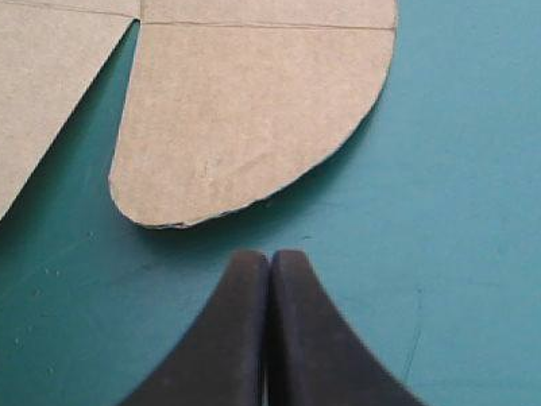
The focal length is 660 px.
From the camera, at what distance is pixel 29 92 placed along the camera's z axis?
215 millimetres

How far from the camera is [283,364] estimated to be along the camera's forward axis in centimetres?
8.9

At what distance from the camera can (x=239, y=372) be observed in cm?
8.2

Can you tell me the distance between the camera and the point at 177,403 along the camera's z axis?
7.5cm

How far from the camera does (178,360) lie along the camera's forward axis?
0.085 metres

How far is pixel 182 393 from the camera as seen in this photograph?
7.7 centimetres

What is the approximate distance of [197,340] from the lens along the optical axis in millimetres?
90

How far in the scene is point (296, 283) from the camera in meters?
0.105

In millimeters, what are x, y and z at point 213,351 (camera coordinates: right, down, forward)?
(-7, 18, 87)

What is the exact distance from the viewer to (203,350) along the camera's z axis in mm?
87
